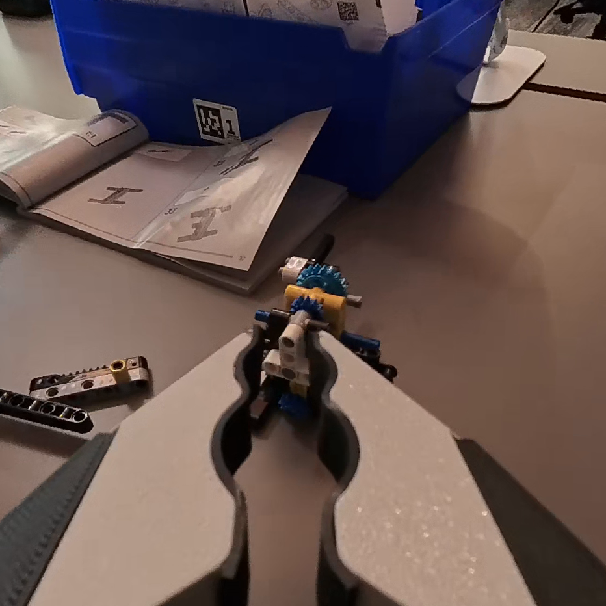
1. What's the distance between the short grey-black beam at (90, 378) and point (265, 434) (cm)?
8.9 cm.
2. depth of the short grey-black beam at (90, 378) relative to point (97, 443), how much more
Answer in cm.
15.3 cm.
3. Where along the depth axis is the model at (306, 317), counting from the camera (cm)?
20.2 cm.
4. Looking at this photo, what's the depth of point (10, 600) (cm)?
6.0 cm.
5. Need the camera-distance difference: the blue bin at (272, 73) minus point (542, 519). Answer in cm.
28.3 cm.
